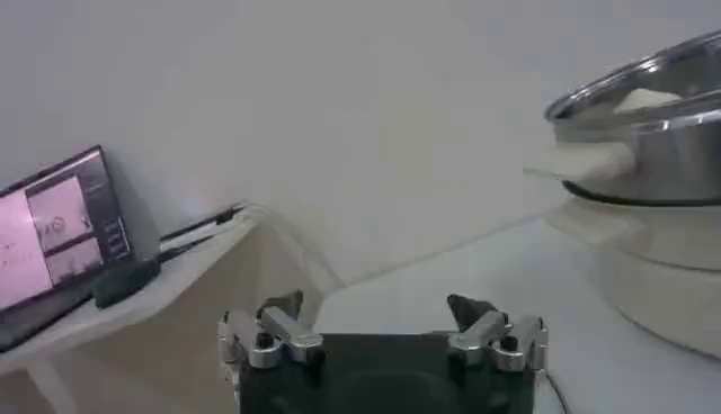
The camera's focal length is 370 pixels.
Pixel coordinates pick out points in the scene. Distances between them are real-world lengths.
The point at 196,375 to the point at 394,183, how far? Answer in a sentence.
The real-world distance between the point at 196,375 and the point at 394,183 is approximately 0.667 m.
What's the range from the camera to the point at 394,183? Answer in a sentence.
The camera sees the point at 394,183 at a depth of 0.703 m.
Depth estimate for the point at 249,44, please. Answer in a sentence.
The image puts the point at 249,44 at a depth of 0.666 m.
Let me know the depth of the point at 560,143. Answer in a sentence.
The depth of the point at 560,143 is 0.336 m.
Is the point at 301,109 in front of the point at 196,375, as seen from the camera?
yes
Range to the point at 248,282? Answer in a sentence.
Along the camera's viewing axis, the point at 248,282 is 0.800 m out.
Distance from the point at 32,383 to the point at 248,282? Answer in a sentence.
The estimated distance from the point at 32,383 to the point at 248,282 is 0.692 m.
